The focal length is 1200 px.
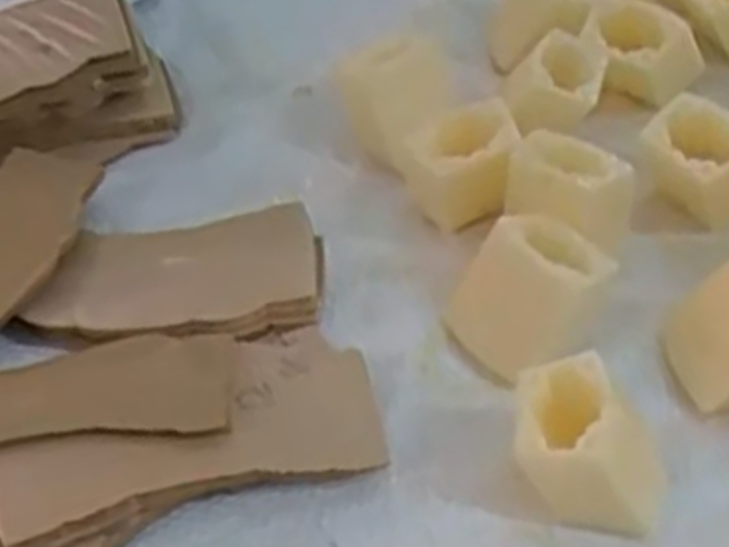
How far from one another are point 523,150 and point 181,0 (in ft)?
0.61

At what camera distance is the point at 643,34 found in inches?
17.80

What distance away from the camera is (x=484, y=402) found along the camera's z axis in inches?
14.53

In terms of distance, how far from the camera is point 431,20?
1.711 ft

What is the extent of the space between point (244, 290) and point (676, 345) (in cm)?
13.7

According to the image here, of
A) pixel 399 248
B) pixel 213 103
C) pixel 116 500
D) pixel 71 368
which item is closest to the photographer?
pixel 116 500

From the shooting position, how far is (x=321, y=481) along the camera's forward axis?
13.41 inches

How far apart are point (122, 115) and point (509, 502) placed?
0.21m

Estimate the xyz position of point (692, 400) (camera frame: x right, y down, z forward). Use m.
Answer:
(0.098, 0.038, 0.364)

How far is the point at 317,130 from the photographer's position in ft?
1.50

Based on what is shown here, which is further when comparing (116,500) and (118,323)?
(118,323)

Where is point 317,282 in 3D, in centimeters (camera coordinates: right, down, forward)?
(-1.6, 0.3, 39.4)

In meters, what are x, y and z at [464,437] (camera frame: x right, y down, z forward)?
(0.030, 0.049, 0.356)

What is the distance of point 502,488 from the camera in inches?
13.36

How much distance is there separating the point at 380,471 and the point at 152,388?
72mm

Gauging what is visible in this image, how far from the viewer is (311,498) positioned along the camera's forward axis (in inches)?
13.58

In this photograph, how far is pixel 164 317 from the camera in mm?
382

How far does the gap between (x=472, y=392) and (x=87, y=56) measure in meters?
0.19

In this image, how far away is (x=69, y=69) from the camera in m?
0.43

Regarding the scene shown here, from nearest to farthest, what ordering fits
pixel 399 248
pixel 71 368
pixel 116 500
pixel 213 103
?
pixel 116 500 < pixel 71 368 < pixel 399 248 < pixel 213 103

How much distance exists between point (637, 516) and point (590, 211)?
0.342 feet

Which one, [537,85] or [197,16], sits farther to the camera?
[197,16]
